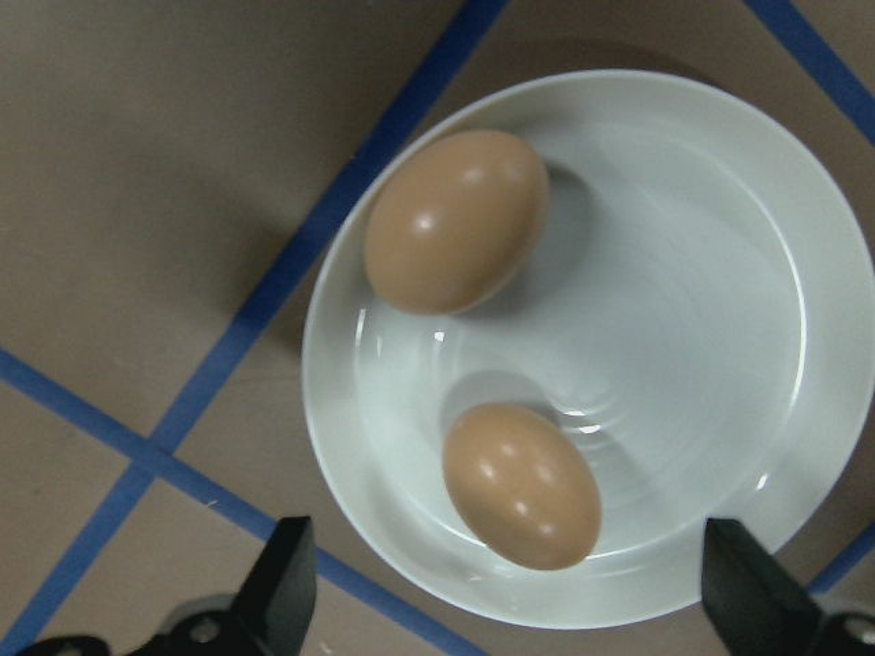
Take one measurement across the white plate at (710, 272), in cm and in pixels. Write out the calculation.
True span ≈ 19.0 cm
Edge pixels: (587, 71), (587, 627)
Span in the image = 627 - 71 = 556 px
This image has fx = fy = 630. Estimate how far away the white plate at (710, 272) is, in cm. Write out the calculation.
Depth = focal length * true span / span in the image = 630 * 19.0 / 556 = 21.5 cm
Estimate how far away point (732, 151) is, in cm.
19.5
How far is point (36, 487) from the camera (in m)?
0.22
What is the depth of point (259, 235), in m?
0.20
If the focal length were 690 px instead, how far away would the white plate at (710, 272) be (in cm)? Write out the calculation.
Depth = focal length * true span / span in the image = 690 * 19.0 / 556 = 23.6 cm
